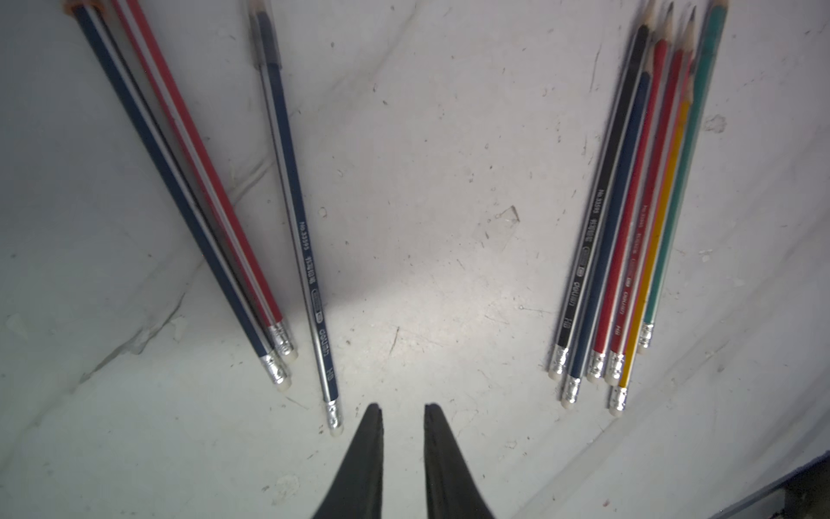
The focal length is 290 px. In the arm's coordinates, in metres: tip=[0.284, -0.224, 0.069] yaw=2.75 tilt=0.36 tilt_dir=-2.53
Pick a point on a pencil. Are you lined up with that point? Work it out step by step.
Pencil: pixel (595, 219)
Where the gripper would land: (409, 420)
Error right in the image ~ 0.107 m
Error up in the image ~ 0.057 m
Image right, in the arm's axes = (cos(yaw), sin(yaw)) = (cos(2.75), sin(2.75)) = (-0.924, 0.382)
Image up, in the arm's axes = (-sin(yaw), cos(yaw)) = (-0.382, -0.924)
Move = error right * image right + error up * image up = 0.107 * (-0.924, 0.382) + 0.057 * (-0.382, -0.924) = (-0.121, -0.012) m
New position = tip + move = (0.284, -0.224) + (-0.121, -0.012) = (0.163, -0.236) m
Distance to move = sqrt((-0.121)**2 + (-0.012)**2) = 0.122 m
Lined up (within 0.02 m)? 0.122 >= 0.02, so no
